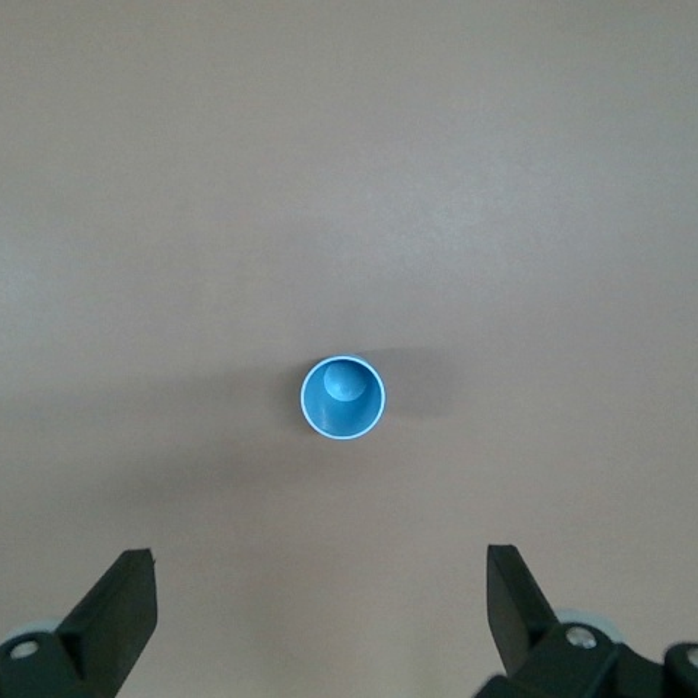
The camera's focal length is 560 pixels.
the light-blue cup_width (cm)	9
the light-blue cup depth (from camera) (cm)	62
